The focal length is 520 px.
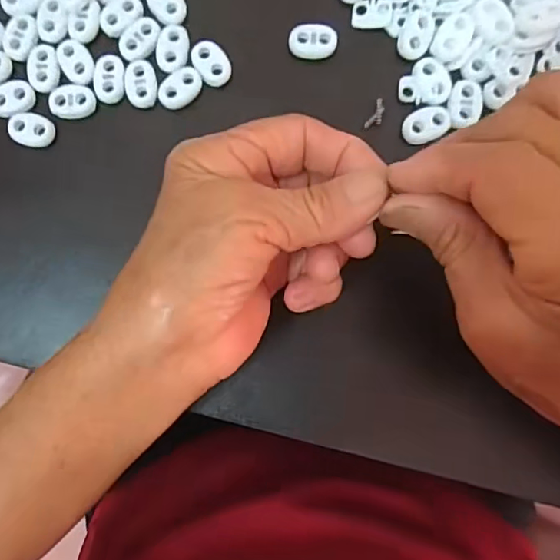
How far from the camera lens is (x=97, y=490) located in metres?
0.21

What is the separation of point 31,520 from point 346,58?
252mm

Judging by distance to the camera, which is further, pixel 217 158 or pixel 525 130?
pixel 217 158

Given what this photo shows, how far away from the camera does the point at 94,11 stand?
0.25 meters

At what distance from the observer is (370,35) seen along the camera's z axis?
0.26 meters

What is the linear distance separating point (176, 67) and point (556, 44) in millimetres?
179

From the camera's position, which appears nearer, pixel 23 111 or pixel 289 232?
pixel 289 232

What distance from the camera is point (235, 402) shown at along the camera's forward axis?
0.25 m

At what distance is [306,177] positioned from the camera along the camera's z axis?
8.69 inches

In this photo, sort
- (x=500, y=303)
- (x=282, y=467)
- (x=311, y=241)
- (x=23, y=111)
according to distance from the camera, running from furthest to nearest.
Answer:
(x=282, y=467), (x=23, y=111), (x=311, y=241), (x=500, y=303)

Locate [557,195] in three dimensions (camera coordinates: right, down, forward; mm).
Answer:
(73, -22, 149)

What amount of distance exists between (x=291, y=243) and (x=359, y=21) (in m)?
0.14

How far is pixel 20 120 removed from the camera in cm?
24.8

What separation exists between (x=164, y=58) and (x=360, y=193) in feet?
0.42

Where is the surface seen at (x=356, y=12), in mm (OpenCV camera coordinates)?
(36, -128, 264)

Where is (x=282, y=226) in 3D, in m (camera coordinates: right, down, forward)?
(0.000, -0.018, 0.183)

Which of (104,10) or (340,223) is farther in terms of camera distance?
(104,10)

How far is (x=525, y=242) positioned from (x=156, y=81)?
0.606ft

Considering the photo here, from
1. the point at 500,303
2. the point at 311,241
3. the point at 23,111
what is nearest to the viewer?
the point at 500,303

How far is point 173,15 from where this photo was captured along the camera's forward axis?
25.7 cm

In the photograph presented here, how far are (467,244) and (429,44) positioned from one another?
0.13 metres

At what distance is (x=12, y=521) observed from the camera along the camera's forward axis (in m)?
0.20

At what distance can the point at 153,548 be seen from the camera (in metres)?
0.27
